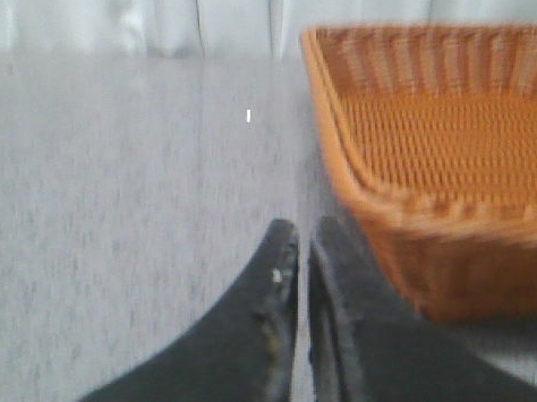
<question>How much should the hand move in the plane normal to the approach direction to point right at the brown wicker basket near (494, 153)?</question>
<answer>137 mm to the right / 81 mm down</answer>
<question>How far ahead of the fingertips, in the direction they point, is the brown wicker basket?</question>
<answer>approximately 256 mm</answer>
